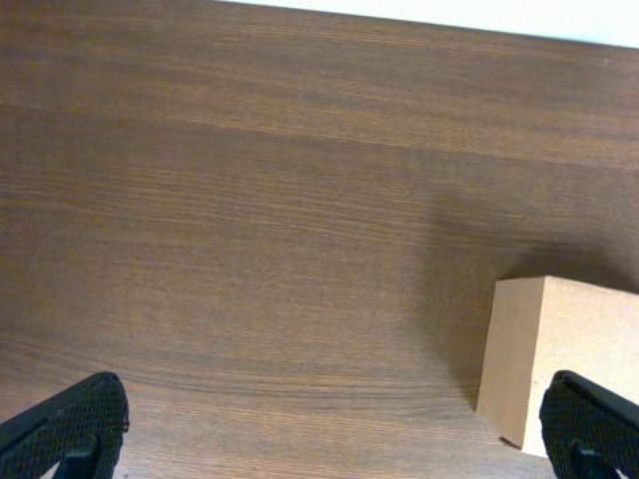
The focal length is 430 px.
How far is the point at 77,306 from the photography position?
1.422ft

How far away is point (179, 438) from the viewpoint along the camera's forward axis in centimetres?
41.4

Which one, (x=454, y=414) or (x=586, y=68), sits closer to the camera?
(x=454, y=414)

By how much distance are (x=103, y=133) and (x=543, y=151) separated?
0.470 metres

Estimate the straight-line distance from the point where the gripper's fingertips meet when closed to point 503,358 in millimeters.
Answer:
333

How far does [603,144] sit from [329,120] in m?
0.305

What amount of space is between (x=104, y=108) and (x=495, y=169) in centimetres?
42.0

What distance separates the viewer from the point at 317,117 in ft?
1.520

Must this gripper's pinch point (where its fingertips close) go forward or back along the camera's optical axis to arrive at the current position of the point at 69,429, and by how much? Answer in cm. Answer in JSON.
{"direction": "back", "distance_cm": 1.7}

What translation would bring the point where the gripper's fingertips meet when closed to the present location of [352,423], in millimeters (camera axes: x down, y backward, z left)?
(144, -321, -28)

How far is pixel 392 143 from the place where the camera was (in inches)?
18.08

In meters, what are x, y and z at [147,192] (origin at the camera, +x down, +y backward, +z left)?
(-0.048, -0.451, 0.176)

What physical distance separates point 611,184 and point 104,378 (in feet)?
1.708

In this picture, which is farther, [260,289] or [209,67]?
[209,67]

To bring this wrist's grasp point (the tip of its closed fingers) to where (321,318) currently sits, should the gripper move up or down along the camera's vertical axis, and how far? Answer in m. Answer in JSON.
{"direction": "down", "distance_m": 0.045}

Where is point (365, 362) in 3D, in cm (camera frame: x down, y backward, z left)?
(12.2, -42.5, -4.6)

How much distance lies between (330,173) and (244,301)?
0.518 feet

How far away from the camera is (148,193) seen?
0.451m

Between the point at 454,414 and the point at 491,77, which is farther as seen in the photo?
the point at 491,77

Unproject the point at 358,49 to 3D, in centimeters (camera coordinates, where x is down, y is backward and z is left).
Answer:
(-21.0, -47.5, -4.4)

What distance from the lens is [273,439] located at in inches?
16.30

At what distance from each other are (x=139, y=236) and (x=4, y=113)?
0.641 feet

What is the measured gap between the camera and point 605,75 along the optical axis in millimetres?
472

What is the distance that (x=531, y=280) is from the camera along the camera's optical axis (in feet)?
1.166

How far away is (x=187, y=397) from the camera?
16.55 inches
